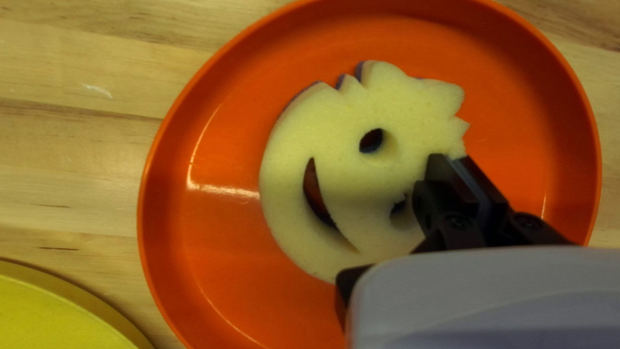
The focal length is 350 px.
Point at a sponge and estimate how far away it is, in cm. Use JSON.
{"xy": [335, 142], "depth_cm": 15.7}
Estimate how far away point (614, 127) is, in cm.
20.1
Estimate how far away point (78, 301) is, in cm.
18.7
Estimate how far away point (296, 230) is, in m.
0.168
